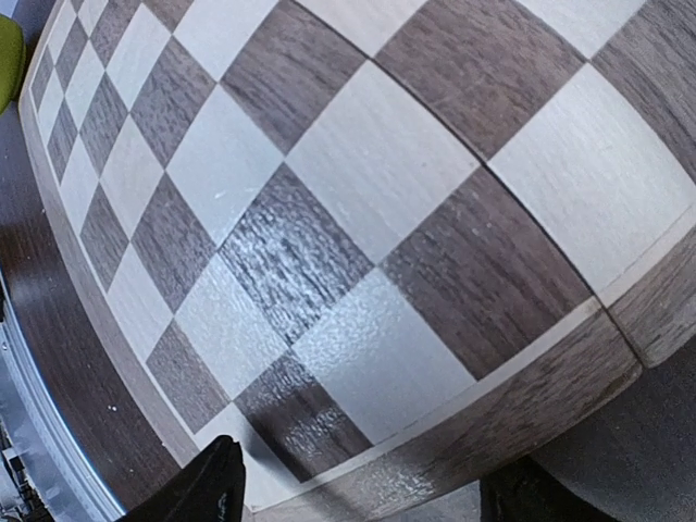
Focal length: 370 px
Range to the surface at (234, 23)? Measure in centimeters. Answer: 8.0 cm
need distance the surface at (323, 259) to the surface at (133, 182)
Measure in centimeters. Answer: 7.6 cm
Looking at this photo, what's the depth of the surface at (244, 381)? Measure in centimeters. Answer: 9.9 cm
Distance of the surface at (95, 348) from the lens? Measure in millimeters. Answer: 175 mm
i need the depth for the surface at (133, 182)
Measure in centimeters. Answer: 10.7 cm
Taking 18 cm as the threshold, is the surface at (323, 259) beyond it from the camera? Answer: no
